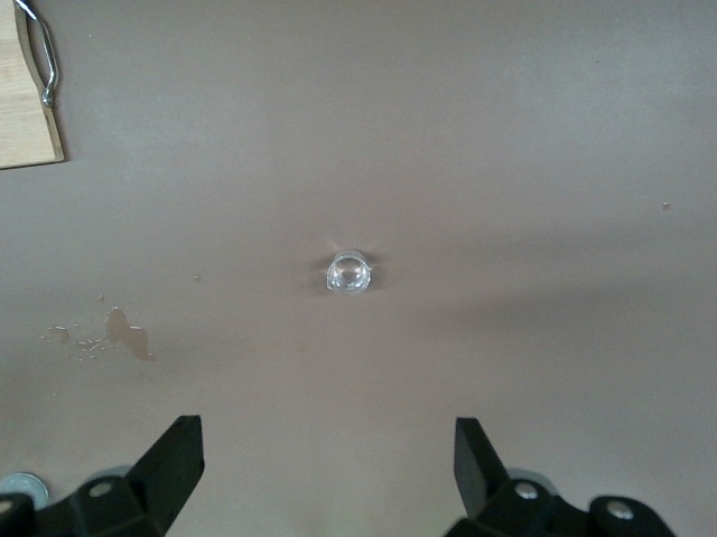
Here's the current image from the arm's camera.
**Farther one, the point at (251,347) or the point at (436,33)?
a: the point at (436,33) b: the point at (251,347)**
b

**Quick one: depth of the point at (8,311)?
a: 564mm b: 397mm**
a

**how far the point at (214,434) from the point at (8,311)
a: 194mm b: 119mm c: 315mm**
c

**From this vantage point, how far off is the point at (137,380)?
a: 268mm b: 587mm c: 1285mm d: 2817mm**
b

